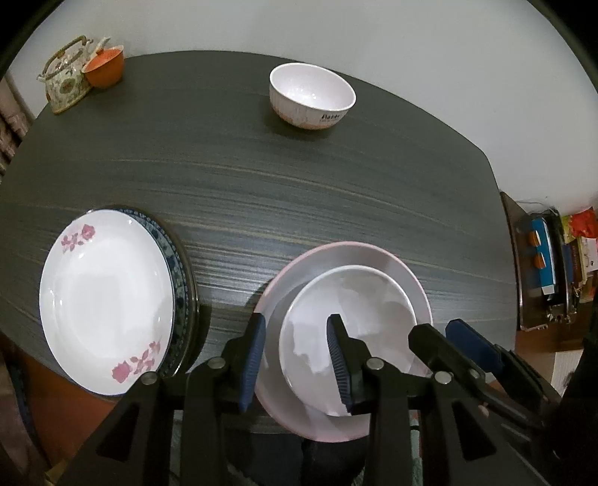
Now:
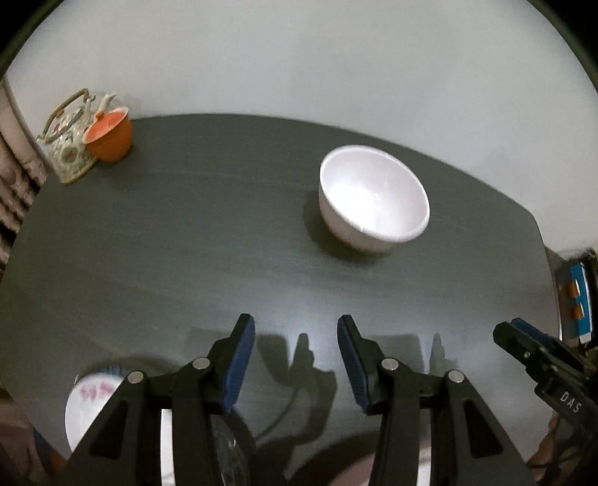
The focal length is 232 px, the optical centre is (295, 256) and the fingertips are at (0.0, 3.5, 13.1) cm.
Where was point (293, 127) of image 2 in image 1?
[254, 57]
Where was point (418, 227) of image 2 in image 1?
[345, 107]
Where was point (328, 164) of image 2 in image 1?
[277, 71]
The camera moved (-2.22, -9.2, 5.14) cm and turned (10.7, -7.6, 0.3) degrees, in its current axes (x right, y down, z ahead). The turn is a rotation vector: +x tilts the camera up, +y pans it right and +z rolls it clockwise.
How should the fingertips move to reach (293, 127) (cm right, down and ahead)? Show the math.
Same point in image 1: (254, 57)
Lens distortion: too large to triangulate
Estimated depth: about 28.1 cm
Right of the camera: about -0.3 cm
Down from the camera: about -17.6 cm
Offset = (right, down, depth) - fingertips = (-0.3, -17.6, 28.1) - (0.0, 3.5, 13.1) = (-0.3, -21.1, 15.0) cm
Between the fingers? no
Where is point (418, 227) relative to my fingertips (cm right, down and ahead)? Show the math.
Same point in image 1: (345, 107)
Lens distortion: too large to triangulate
Estimated depth: about 17.4 cm
Right of the camera: about 10.3 cm
Down from the camera: about -2.5 cm
Offset = (right, down, depth) - fingertips = (10.3, -2.5, 17.4) - (0.0, 3.5, 13.1) = (10.3, -6.0, 4.3) cm
Between the fingers? no
